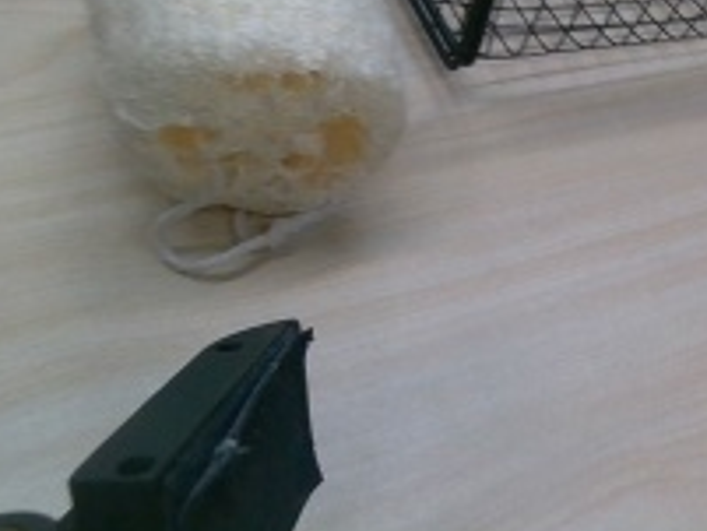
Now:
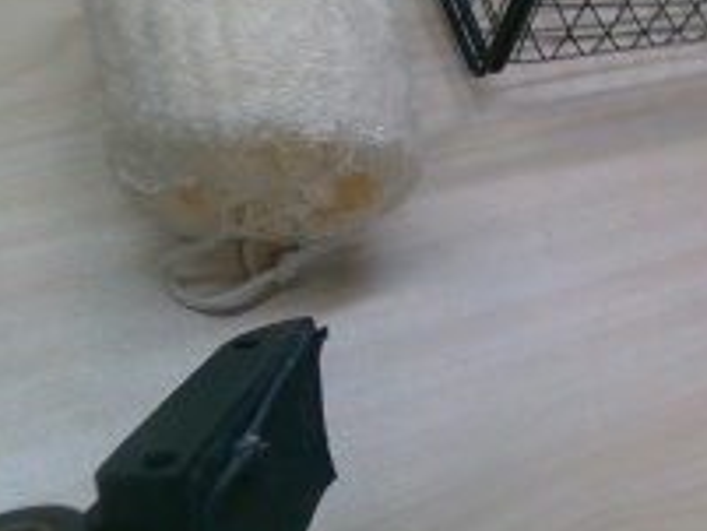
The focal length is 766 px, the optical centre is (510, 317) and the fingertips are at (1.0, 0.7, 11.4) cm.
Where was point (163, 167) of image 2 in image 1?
[161, 99]
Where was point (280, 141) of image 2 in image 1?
[273, 68]
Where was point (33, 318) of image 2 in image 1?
[27, 284]
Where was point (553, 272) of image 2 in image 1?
[538, 240]
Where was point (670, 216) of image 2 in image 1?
[646, 191]
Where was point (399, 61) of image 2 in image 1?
[381, 16]
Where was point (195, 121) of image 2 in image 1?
[194, 45]
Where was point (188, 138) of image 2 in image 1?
[186, 63]
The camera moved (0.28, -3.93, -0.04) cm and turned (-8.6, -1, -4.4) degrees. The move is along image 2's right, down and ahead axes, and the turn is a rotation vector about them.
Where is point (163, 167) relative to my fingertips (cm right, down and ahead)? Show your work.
Same point in image 1: (161, 99)
Lens distortion: small
Corrected for the turn = (161, 99) rotated by (8.6, 1, 4.4) degrees = (180, -57)
Disparity in y = -57 − 167 = -224 px
Pixels from centre = -57 − 317 = -374 px
Depth = (focal length × move down − pixels from centre × move ahead) ÷ disparity = (766 × (-3.93) − (-374) × (-0.04)) ÷ (-224) = (-3010.38 − 14.96) ÷ (-224) = -3025.34 ÷ (-224) = 13.5 cm
Right of the camera = (x − centre x) × depth ÷ focal length = (163 − 510) × 13.5 ÷ 766 = -6.1 cm
Down from the camera = (y − centre y) × depth ÷ focal length = (167 − 317) × 13.5 ÷ 766 = -2.6 cm
From the fingertips = (right, down, depth) − fingertips = (-6.1, -2.6, 13.5) − (1.0, 0.7, 11.4) = (-7.1, -3.3, 2.1) cm
If I closed now, would that point be between the fingertips? no
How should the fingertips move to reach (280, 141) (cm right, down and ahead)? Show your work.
Same point in image 1: (273, 68)
Lens distortion: small
Corrected for the turn = (273, 68) rotated by (8.6, 1, 4.4) degrees = (298, -83)
Disparity in y = -83 − 141 = -224 px
Pixels from centre = -83 − 317 = -400 px
Depth = (focal length × move down − pixels from centre × move ahead) ÷ disparity = (766 × (-3.93) − (-400) × (-0.04)) ÷ (-224) = (-3010.38 − 16) ÷ (-224) = -3026.38 ÷ (-224) = 13.5 cm
Right of the camera = (x − centre x) × depth ÷ focal length = (280 − 510) × 13.5 ÷ 766 = -4.1 cm
Down from the camera = (y − centre y) × depth ÷ focal length = (141 − 317) × 13.5 ÷ 766 = -3.1 cm
From the fingertips = (right, down, depth) − fingertips = (-4.1, -3.1, 13.5) − (1.0, 0.7, 11.4) = (-5.1, -3.8, 2.1) cm
If I closed now, would that point be between the fingertips? no
